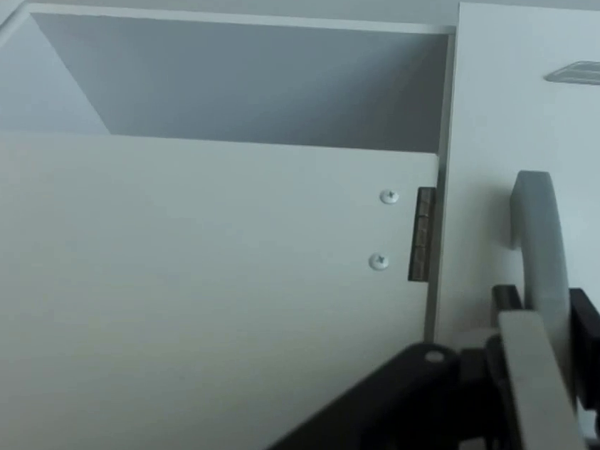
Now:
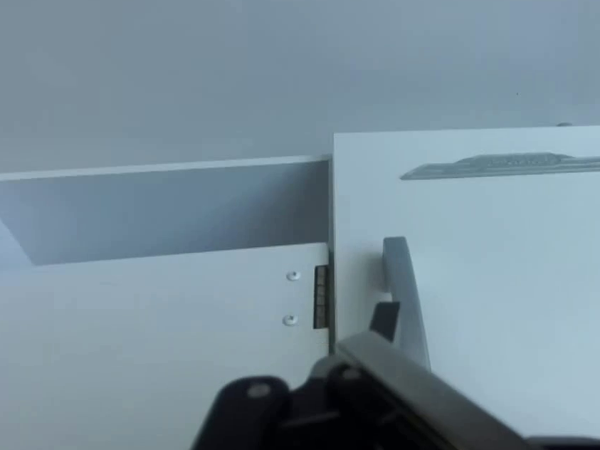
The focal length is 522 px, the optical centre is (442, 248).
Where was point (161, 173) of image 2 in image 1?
[243, 30]
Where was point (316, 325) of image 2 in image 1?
[412, 275]
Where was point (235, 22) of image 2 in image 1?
out of view
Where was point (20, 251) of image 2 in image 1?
[92, 105]
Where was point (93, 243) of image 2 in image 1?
[168, 106]
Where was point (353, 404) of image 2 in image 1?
on the gripper
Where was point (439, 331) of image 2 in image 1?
hidden
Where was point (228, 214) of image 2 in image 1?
[318, 92]
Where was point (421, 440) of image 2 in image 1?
on the gripper
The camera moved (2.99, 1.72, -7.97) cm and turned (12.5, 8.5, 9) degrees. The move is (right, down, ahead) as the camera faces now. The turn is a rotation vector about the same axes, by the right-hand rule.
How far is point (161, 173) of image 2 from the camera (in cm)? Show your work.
Same point in image 1: (243, 30)
Lens distortion: small
Corrected for the turn = (243, 30) rotated by (-12.5, -8.5, -9) degrees = (139, 183)
Parallax in x = 139 - 161 = -22 px
Pixels from centre = 139 - 442 = -303 px
Depth = (focal length * move right - pixels from centre * move ahead) / parallax = (522 * 2.99 - (-303) * (-7.97)) / (-22) = (1560.78 - 2414.91) / (-22) = -854.13 / (-22) = 38.8 cm
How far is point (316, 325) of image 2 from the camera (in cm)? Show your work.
Same point in image 1: (412, 275)
Lens distortion: small
Corrected for the turn = (412, 275) rotated by (-12.5, -8.5, -9) degrees = (345, 405)
Parallax in y = 405 - 325 = 80 px
Pixels from centre = 405 - 248 = 157 px
Depth = (focal length * move down - pixels from centre * move ahead) / parallax = (522 * 1.72 - 157 * (-7.97)) / 80 = (897.84 - (-1251.29)) / 80 = 2149.13 / 80 = 26.9 cm
